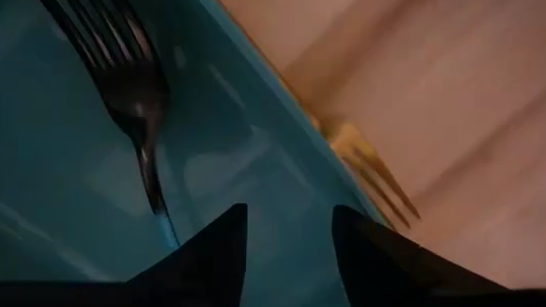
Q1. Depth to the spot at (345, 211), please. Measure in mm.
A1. 97mm

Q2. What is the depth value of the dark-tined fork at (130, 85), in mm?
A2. 111mm

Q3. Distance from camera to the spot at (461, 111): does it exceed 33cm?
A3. nope

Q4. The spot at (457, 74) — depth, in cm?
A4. 14.6cm

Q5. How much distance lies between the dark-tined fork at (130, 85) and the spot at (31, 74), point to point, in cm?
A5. 4.5cm

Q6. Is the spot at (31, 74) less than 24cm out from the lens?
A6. yep

